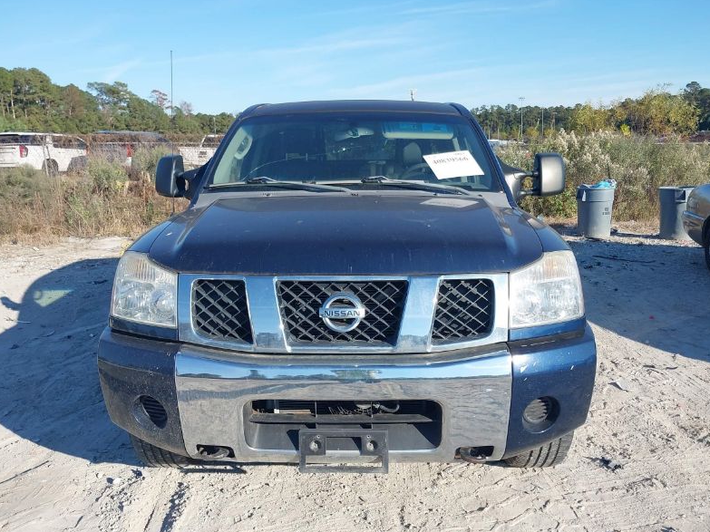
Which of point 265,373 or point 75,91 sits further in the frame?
point 75,91

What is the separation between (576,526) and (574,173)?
1106 cm

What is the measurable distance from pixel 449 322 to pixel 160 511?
5.14 ft

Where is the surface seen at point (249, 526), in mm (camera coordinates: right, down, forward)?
(-456, 1128, 2727)

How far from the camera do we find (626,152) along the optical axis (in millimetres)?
12892

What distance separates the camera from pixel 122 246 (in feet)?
30.5

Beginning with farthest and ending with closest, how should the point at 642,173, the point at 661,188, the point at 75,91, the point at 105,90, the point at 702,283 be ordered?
1. the point at 105,90
2. the point at 75,91
3. the point at 642,173
4. the point at 661,188
5. the point at 702,283

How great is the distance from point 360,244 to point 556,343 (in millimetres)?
903

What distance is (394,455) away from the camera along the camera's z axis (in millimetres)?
2497

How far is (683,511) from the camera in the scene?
283 centimetres

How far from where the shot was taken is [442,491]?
3019 mm

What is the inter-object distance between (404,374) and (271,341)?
0.54m

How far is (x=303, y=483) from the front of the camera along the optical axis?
3.09 metres

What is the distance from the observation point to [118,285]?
2739 mm

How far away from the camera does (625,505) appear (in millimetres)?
2882

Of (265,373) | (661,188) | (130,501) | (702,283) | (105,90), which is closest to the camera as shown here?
(265,373)

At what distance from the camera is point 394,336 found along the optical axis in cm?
250

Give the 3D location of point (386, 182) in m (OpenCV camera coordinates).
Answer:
(0.18, -0.48, 3.65)

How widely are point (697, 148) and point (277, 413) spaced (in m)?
14.6

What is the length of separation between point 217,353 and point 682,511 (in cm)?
217

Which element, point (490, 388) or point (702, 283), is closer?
point (490, 388)

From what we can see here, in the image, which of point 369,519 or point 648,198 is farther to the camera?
point 648,198

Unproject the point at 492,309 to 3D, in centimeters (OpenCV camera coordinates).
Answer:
(55, 18, 254)
